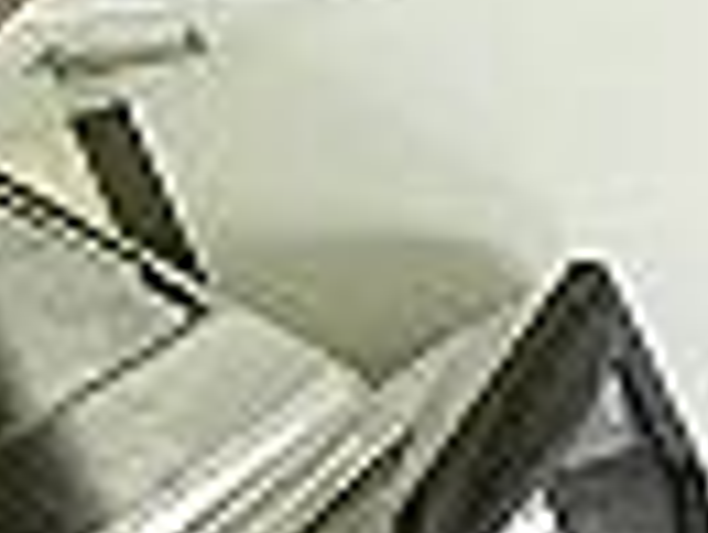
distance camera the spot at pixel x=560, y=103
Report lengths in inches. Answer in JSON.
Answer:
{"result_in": 43.8}
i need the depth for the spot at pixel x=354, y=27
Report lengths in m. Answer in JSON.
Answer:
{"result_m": 1.205}
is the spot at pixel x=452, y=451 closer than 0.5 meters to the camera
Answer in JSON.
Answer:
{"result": false}
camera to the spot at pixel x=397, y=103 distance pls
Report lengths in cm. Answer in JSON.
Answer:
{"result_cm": 120.5}
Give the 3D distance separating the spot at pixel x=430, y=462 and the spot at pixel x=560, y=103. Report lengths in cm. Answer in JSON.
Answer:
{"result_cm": 52.0}
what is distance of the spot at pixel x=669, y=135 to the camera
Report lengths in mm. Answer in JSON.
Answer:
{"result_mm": 1068}
